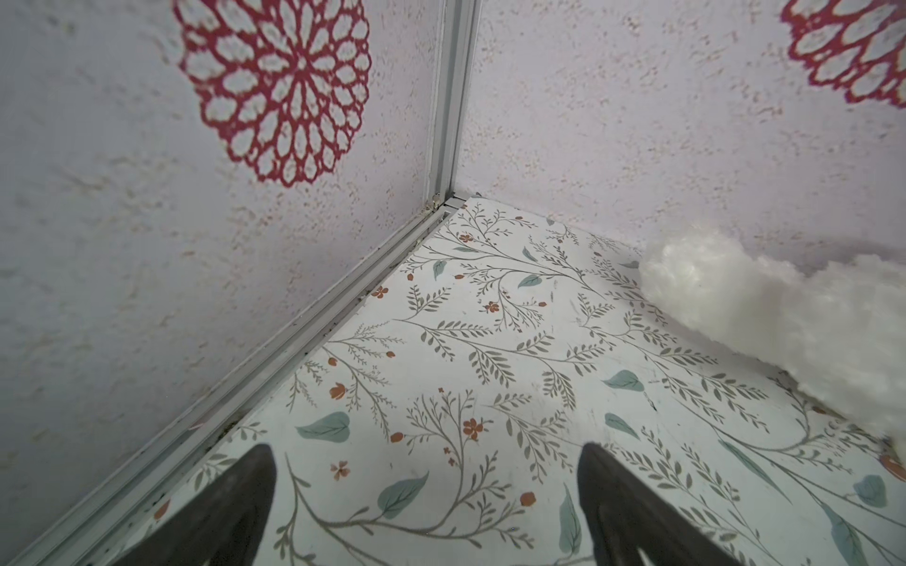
What's the distance to the white plush toy from the camera position?
A) 101.1 centimetres
B) 37.9 centimetres
C) 61.9 centimetres
D) 23.2 centimetres
D) 23.2 centimetres
Is the white plush toy on the gripper's right or left side?
A) left
B) right
B) right
